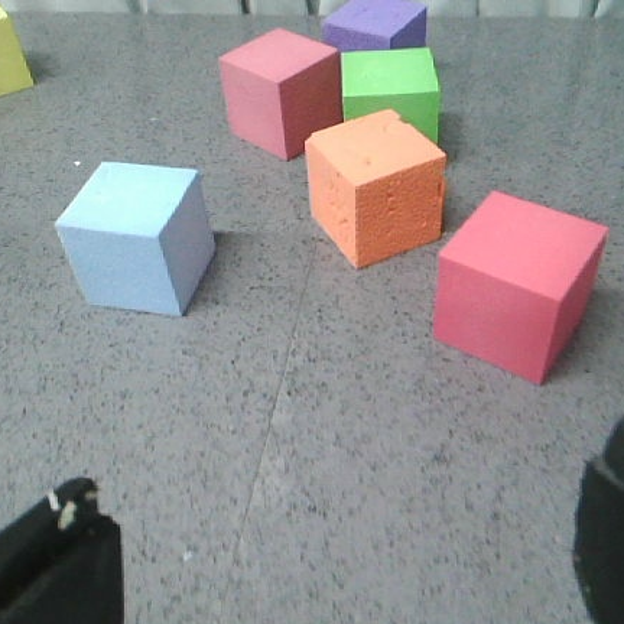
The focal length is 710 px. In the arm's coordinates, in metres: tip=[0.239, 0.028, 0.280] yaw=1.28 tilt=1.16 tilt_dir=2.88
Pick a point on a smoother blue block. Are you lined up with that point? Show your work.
Smoother blue block: at (135, 231)
Going straight down, the gripper lands: below the image
Offset right in the image ≈ -0.112 m
Offset up in the image ≈ 0.241 m
Image right, in the arm's axes = (cos(yaw), sin(yaw)) = (cos(1.28), sin(1.28)) = (0.287, 0.958)
Image up, in the arm's axes = (-sin(yaw), cos(yaw)) = (-0.958, 0.287)
Move = offset right * image right + offset up * image up = -0.112 * (0.287, 0.958) + 0.241 * (-0.958, 0.287) = (-0.263, -0.038) m
Target = tip + move = (0.239, 0.028) + (-0.263, -0.038) = (-0.024, -0.010) m
Length of the move = sqrt((-0.263)^2 + (-0.038)^2) = 0.266 m
Lined up (within 0.02 m)? 0.266 >= 0.02, so no
